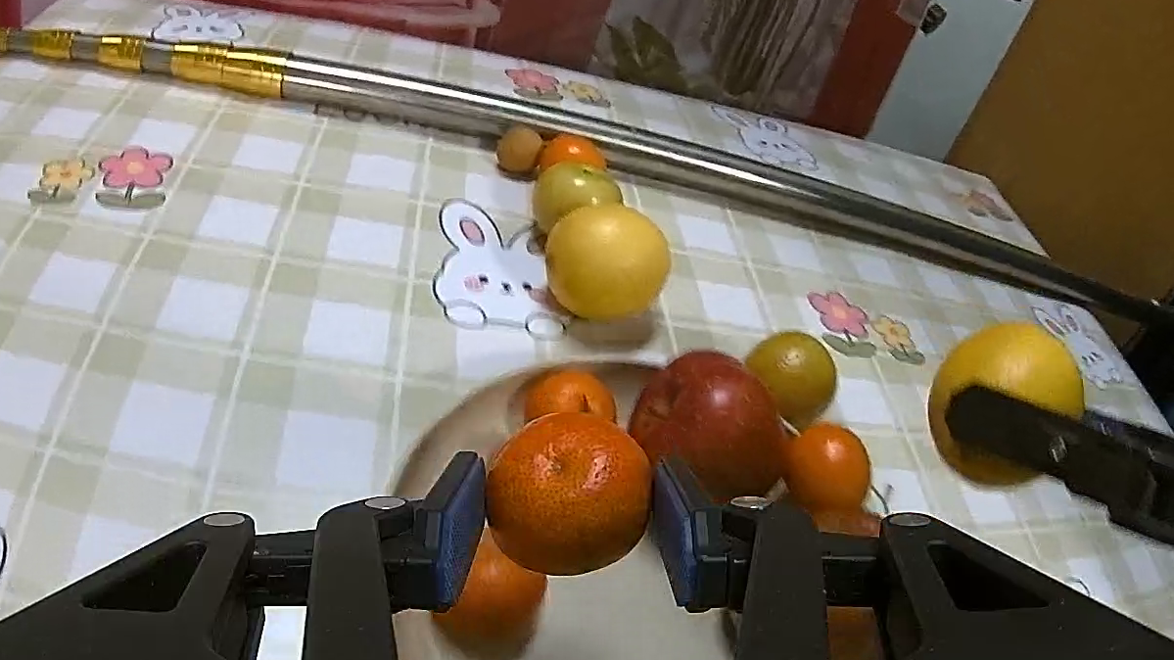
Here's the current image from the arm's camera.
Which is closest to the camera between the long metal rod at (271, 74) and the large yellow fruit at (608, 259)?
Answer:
large yellow fruit
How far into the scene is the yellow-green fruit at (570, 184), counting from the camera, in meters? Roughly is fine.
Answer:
0.37
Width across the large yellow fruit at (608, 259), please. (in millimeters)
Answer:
57
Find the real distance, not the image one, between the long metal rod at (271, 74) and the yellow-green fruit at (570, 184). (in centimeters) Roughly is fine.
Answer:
20
